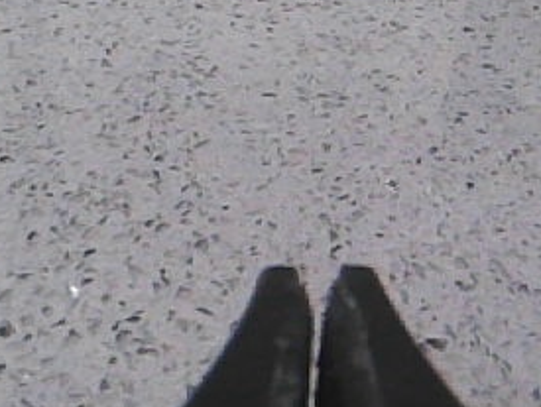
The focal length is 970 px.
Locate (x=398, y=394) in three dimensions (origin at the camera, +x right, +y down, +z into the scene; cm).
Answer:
(1.1, 1.6, 8.6)

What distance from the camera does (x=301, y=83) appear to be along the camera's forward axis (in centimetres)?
22.6

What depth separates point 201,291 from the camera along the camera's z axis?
0.18 metres

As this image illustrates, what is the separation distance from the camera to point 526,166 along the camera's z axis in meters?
0.21

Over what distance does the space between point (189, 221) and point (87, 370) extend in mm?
37

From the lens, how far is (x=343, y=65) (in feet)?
0.76

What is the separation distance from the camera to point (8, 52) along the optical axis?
22.6 cm

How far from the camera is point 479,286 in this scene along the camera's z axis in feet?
0.61

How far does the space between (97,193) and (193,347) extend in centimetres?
4.1

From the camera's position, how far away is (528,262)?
0.622 ft

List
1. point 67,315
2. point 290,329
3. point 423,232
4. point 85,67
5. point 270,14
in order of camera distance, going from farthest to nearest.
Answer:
point 270,14 > point 85,67 > point 423,232 > point 67,315 > point 290,329

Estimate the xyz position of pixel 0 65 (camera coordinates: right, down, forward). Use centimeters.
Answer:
(-6.1, -3.1, 22.2)

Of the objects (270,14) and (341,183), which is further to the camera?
(270,14)

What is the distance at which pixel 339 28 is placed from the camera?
24.4 cm

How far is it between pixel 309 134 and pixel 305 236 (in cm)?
3.1

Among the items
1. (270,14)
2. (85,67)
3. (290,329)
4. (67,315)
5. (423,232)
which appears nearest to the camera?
(290,329)

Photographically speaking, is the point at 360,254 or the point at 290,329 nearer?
the point at 290,329

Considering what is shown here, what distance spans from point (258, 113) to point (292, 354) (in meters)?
0.13

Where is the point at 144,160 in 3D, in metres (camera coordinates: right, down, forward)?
(-0.026, -0.009, 0.202)

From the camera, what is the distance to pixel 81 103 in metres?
0.21

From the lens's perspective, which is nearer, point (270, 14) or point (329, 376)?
point (329, 376)

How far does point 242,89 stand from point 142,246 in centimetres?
5.3
